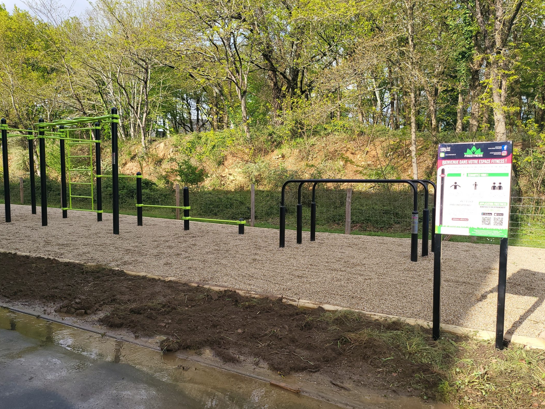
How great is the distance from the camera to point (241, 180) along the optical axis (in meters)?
18.4

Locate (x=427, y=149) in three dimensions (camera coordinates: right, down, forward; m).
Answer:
(6.25, -2.21, 17.17)

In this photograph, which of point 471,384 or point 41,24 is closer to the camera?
point 471,384

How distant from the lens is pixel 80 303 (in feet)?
14.8

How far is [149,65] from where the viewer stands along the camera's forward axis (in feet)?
73.0

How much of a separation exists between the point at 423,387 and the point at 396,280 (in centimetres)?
282

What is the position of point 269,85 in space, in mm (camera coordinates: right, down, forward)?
(-186, -7211, 25496)

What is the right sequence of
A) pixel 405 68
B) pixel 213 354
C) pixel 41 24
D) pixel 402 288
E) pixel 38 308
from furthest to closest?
pixel 41 24 → pixel 405 68 → pixel 402 288 → pixel 38 308 → pixel 213 354

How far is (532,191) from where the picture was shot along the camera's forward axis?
12.2 metres

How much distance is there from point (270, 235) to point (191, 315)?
5570mm

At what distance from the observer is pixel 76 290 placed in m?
4.96

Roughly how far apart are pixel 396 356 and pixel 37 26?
2830cm

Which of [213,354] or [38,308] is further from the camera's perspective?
[38,308]

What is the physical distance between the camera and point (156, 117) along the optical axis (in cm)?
2858

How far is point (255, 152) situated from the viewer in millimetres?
19599

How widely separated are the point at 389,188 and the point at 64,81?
19596 millimetres

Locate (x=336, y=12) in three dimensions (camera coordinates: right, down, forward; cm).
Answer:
(192, -574, 1272)

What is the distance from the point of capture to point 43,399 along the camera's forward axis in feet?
8.72

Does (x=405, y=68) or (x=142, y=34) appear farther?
(x=142, y=34)

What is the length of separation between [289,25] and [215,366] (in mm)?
18045

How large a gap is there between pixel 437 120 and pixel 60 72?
75.3 ft

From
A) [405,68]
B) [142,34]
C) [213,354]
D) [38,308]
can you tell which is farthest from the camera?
[142,34]

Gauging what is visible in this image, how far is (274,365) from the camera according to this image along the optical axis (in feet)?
10.4
